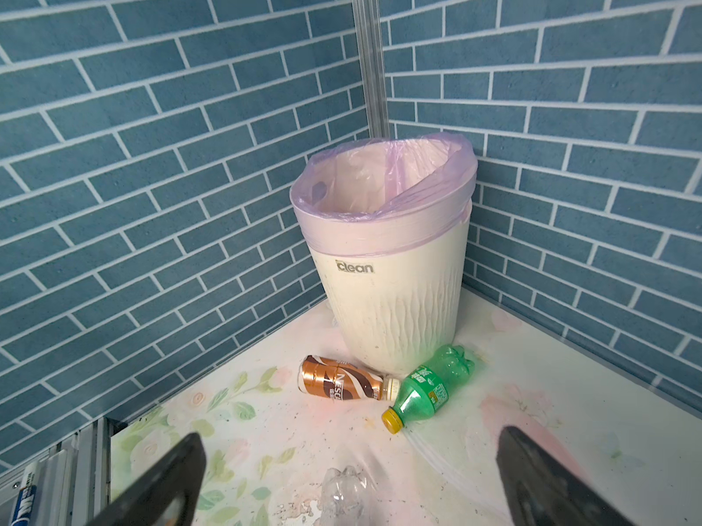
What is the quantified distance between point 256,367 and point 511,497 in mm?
566

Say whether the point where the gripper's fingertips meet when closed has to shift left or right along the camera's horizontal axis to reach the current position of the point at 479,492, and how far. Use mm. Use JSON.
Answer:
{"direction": "right", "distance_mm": 165}

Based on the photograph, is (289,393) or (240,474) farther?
(289,393)

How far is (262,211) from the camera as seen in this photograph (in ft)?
1.94

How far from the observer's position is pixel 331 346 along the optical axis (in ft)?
1.93

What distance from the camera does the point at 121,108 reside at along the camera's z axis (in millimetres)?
414

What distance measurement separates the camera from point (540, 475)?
72 millimetres

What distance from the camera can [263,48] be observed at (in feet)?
1.62

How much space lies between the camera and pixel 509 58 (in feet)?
1.39

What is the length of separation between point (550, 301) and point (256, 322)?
597mm

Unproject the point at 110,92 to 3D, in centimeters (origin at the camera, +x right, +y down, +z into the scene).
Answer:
(-32.2, -21.3, 40.2)

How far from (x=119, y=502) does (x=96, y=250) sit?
52.3 cm

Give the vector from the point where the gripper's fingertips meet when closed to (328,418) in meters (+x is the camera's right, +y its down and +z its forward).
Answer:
(-0.035, 0.186, 0.386)

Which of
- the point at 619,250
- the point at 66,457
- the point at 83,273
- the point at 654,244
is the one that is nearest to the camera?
the point at 654,244

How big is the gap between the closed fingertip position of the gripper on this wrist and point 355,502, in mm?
372

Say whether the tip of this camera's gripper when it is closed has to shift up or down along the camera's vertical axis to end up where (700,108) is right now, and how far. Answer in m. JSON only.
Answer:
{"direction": "up", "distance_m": 0.198}

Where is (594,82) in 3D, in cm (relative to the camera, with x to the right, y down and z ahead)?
(28.6, -20.0, 36.2)

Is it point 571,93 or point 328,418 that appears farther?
point 328,418

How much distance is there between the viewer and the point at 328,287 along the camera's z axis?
451 mm

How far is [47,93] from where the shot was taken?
1.211 ft

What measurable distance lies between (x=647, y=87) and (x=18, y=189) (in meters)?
0.75

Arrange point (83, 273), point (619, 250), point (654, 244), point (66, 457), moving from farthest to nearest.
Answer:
1. point (66, 457)
2. point (83, 273)
3. point (619, 250)
4. point (654, 244)

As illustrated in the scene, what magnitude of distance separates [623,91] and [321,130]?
0.46m

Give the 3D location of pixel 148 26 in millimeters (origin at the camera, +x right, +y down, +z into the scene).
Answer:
(-268, -294, 403)

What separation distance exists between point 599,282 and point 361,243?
0.38 metres

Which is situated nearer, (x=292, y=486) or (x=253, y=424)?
(x=292, y=486)

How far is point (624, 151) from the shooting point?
36.4cm
